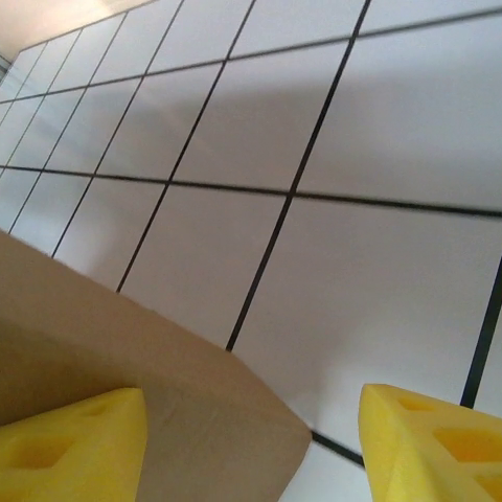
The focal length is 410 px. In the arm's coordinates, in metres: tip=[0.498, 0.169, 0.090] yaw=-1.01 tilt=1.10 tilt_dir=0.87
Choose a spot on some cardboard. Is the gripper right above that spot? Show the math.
Cardboard: at (15, 339)
Spot straight below the gripper: (361, 443)
Offset right in the picture: about -0.015 m
Offset up in the picture: about 0.005 m
Picture right, in the arm's axes = (cos(yaw), sin(yaw)) = (cos(-1.01), sin(-1.01)) = (0.532, -0.847)
Picture up, in the arm's axes = (-sin(yaw), cos(yaw)) = (0.847, 0.532)
Move = offset right * picture right + offset up * picture up = -0.015 * (0.532, -0.847) + 0.005 * (0.847, 0.532) = (-0.004, 0.015) m
New position = tip + move = (0.498, 0.169) + (-0.004, 0.015) = (0.494, 0.184) m
Distance to move = sqrt((-0.004)^2 + 0.015^2) = 0.016 m
Lined up (within 0.02 m)? 0.016 < 0.02, so yes
